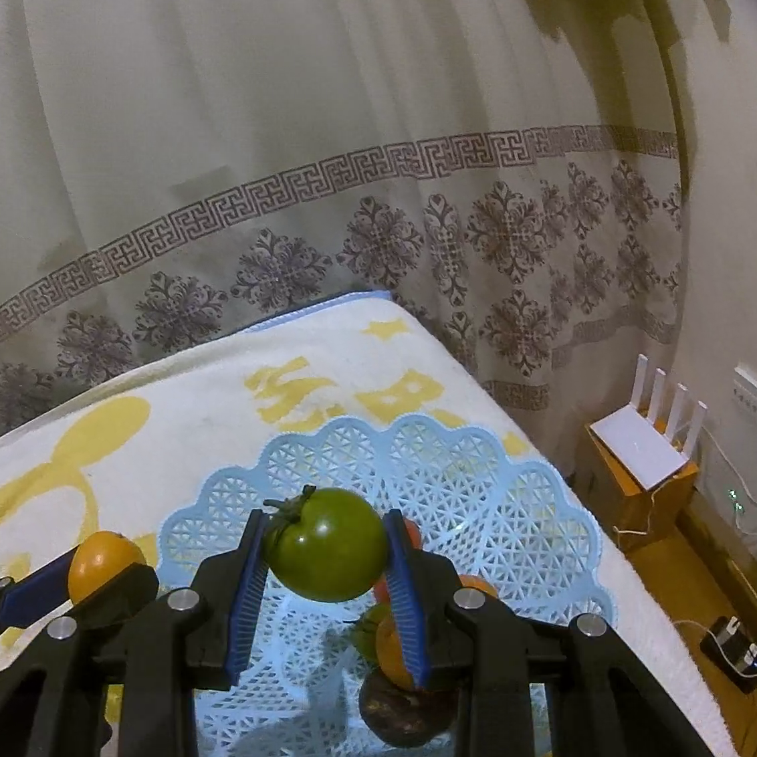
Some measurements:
Operator: If a scanner moves across this frame right to left, which of the white router or the orange tomato near 105,553 gets scanned earlier?
Robot: The white router.
Operator: If you sort the green tomato near 325,541 and the white router by negative x ascending, which is at index 0, the green tomato near 325,541 or the white router?
Robot: The white router.
Operator: Imagine showing someone this image flipped left-to-right; which object would they see farther left, the green tomato near 325,541 or the orange tomato near 105,553?
Robot: The green tomato.
Operator: With two side-by-side cameras at this spot, which would have the bigger pixel offset between views: the white router or the green tomato near 325,541?
Robot: The green tomato.
Operator: If the orange tomato near 105,553 gets picked up only if it is not closer to the camera than the white router, does the orange tomato near 105,553 get picked up?
Robot: No.
